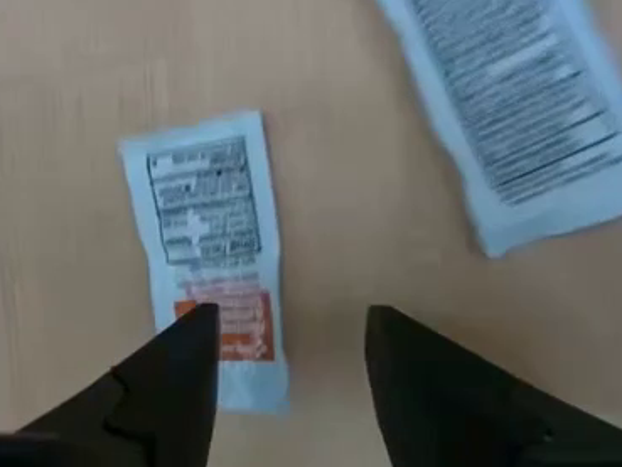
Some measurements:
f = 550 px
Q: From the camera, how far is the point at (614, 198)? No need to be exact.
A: 0.11 metres
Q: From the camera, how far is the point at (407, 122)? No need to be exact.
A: 0.11 metres
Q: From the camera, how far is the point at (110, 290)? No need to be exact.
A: 0.12 metres
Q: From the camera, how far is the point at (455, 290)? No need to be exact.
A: 0.12 metres
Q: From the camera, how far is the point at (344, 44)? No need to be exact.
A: 0.11 metres
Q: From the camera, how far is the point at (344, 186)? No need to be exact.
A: 0.12 metres
